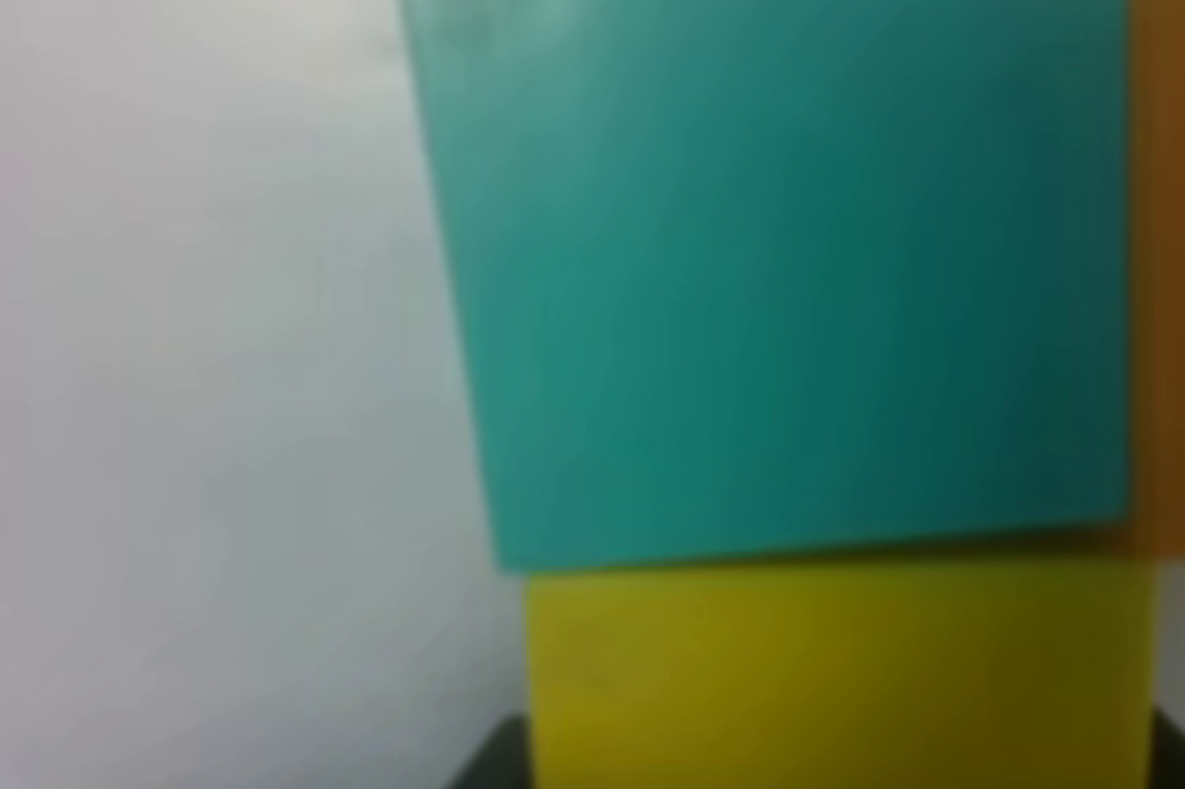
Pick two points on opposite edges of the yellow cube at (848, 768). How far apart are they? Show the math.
True span ≈ 4.2 cm
Edges: (534, 768), (1148, 768)
Span in the image = 1148 − 534 = 614 px
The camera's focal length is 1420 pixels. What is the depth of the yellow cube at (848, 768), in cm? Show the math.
Distance from the camera = focal length × true span / span in the image = 1420 × 4.2 / 614 = 9.7 cm
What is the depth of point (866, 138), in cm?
8.3
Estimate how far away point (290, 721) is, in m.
0.12
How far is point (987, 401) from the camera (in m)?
0.09
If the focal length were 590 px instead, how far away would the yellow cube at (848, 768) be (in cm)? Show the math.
Distance from the camera = focal length × true span / span in the image = 590 × 4.2 / 614 = 4.0 cm
